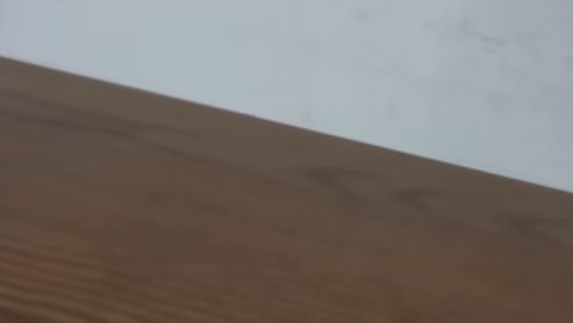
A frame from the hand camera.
> Say which is more distant from the camera: the spot at pixel (330,237) or the spot at pixel (52,304).
the spot at pixel (330,237)
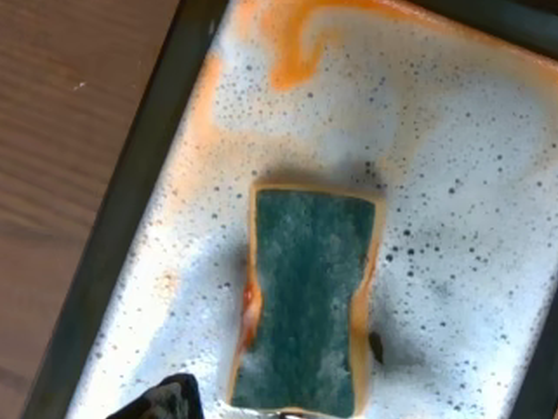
> Say which is more distant from the camera: the spot at pixel (544,37) or the spot at pixel (61,134).
the spot at pixel (61,134)
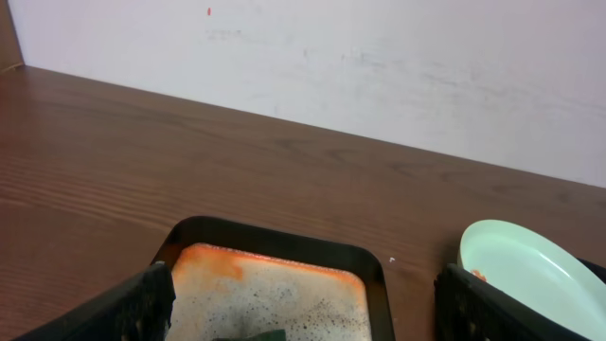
> Say which is more distant from the camera: the spot at pixel (543,275) or the spot at pixel (155,37).
the spot at pixel (155,37)
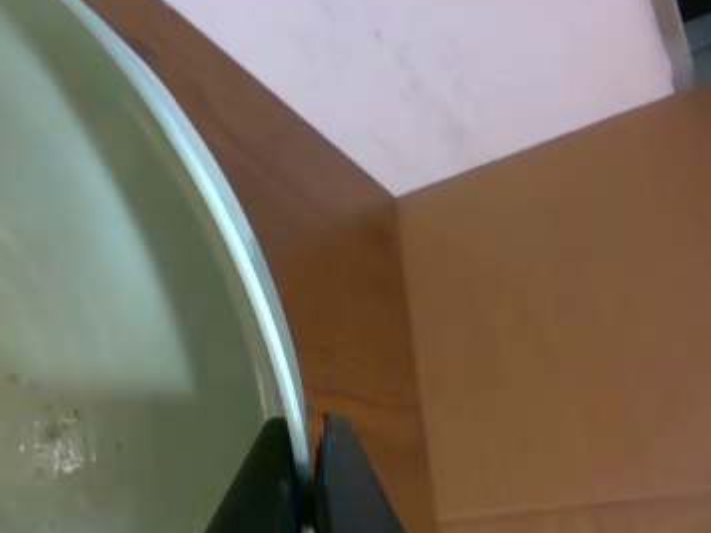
> Say which is more distant from the camera: the spot at pixel (582,0) or the spot at pixel (572,78).
the spot at pixel (572,78)
